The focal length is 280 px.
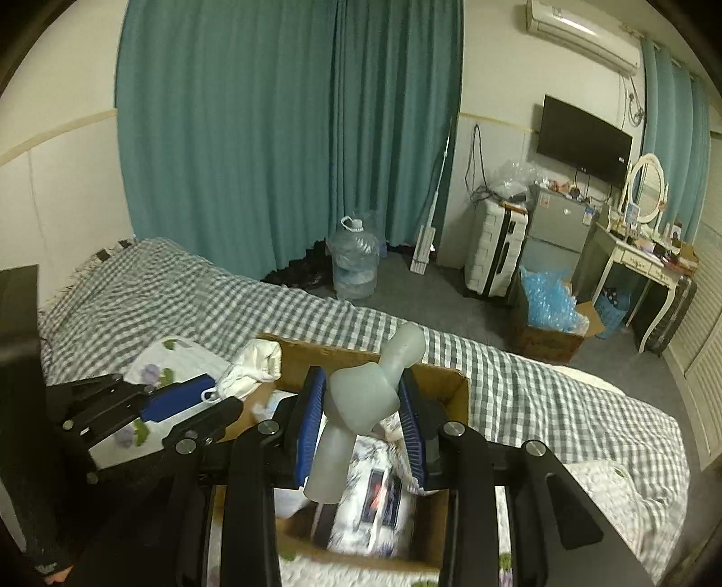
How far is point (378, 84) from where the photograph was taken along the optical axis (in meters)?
1.552

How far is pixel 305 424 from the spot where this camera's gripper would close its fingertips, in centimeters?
5.1

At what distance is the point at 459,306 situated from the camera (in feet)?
5.478

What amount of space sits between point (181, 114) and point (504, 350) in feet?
6.246

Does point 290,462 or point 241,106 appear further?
point 241,106

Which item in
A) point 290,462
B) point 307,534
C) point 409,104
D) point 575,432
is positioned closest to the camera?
point 290,462

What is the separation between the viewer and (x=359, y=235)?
1524 millimetres

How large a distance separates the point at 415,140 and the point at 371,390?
2051 millimetres

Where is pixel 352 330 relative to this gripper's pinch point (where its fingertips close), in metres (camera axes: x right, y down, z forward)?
(-0.014, 0.007, 0.302)

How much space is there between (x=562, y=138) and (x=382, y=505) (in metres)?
2.041

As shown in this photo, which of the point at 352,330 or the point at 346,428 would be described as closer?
the point at 346,428

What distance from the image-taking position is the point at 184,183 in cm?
90.0

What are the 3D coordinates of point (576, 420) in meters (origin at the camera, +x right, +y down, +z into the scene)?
(0.324, 0.177, 0.296)

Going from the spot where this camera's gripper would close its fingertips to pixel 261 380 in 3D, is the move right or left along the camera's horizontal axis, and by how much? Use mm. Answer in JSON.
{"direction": "left", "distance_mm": 67}

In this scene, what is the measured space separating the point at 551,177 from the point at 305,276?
71.29 inches

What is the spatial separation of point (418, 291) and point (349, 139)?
123.1 centimetres

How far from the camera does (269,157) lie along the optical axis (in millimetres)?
1334

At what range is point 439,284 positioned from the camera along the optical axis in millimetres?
1877

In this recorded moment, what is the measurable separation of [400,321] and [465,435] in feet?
1.255

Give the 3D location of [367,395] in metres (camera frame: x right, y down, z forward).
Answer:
(0.003, 0.041, 0.117)

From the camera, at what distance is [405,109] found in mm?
1570

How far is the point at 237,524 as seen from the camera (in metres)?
0.042

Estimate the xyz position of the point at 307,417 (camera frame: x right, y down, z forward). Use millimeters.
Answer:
(-18, 38, 86)

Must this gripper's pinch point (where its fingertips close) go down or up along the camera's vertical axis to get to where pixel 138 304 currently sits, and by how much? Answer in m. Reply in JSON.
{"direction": "up", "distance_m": 0.033}

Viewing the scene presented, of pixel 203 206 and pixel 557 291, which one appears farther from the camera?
pixel 557 291

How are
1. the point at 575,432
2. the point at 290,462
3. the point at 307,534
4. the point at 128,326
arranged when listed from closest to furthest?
the point at 290,462
the point at 307,534
the point at 575,432
the point at 128,326

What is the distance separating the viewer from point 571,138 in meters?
1.166
